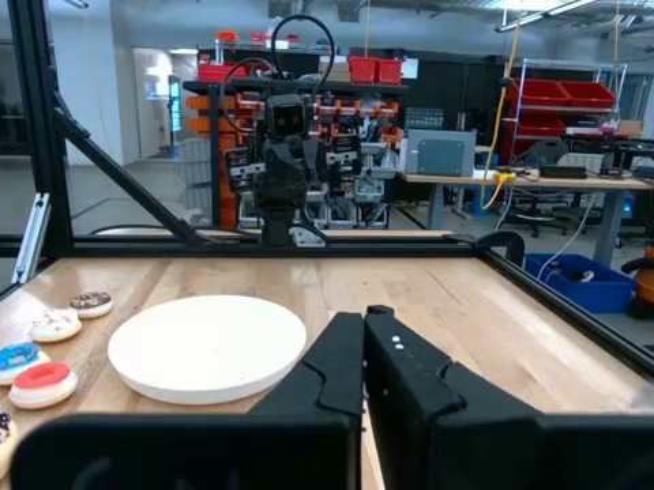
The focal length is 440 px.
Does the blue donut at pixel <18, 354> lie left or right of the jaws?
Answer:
left
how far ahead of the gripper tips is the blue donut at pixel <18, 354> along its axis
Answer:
9.9 inches
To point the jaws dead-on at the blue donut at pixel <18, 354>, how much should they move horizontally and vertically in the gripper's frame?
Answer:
left by 11.5 inches / down by 7.2 inches
